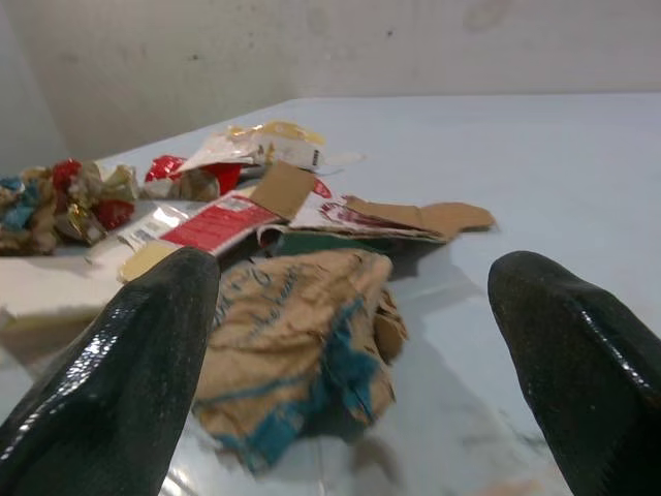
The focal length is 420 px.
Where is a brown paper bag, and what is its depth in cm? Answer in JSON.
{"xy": [300, 332], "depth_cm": 17.9}
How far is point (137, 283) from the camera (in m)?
0.074
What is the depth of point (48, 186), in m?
0.336
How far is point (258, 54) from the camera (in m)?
0.980
